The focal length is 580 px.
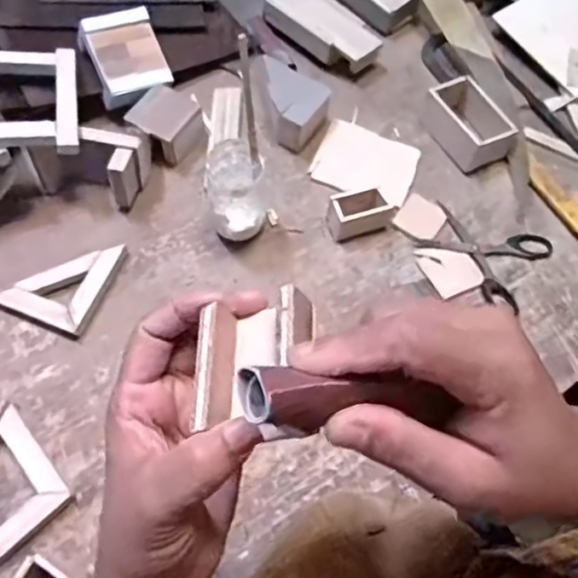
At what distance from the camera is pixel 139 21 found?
0.67 metres

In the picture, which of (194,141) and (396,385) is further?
(194,141)

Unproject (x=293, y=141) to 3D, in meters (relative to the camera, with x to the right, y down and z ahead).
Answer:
(0.006, -0.178, 0.675)

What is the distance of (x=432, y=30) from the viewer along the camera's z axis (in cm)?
80.8

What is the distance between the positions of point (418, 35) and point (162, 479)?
76.0 cm

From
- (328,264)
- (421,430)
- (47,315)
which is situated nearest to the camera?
(421,430)

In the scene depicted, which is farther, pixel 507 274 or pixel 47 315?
pixel 507 274

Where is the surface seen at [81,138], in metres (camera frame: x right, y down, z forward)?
(-0.221, -0.161, 0.599)

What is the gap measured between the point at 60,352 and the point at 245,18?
51.4 cm

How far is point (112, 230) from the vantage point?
0.64 m

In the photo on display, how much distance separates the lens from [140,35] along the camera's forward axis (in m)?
0.67

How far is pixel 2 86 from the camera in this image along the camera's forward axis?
24.74 inches

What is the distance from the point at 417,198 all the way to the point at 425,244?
64mm

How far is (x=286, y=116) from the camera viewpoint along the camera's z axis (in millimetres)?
657

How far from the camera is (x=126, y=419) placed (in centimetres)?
26.7

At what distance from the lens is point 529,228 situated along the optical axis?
0.67 metres

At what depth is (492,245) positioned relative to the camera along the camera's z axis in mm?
648

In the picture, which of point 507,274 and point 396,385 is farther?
point 507,274

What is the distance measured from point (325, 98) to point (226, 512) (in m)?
0.52

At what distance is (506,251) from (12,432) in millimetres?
534

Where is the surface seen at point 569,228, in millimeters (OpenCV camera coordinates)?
(325, -71, 668)

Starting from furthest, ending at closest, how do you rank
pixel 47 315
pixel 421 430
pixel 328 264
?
pixel 328 264 > pixel 47 315 > pixel 421 430

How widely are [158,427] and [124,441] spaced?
0.02 meters
